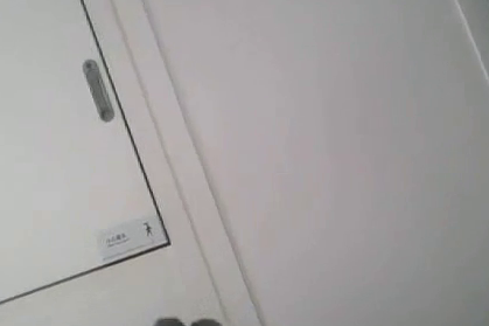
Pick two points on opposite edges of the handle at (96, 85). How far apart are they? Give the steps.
Physical size: about 12.5 cm
Edge pixels: (88, 59), (108, 120)
Size in pixels = sqrt((108 - 88)^2 + (120 - 59)^2) = 64 px
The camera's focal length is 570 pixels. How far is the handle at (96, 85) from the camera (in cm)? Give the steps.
Distance from the camera = focal length * physical size / size in pixels = 570 * 12.5 / 64 = 111.3 cm
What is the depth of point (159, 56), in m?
1.090
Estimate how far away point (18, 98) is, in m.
1.188
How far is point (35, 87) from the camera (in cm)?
117.1
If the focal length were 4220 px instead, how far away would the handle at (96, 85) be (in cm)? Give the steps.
Distance from the camera = focal length * physical size / size in pixels = 4220 * 12.5 / 64 = 824.2 cm
